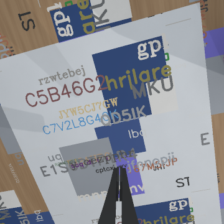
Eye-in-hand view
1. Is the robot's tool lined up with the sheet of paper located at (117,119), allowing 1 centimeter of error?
Nope.
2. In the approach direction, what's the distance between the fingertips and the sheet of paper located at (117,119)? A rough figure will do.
6 centimeters.
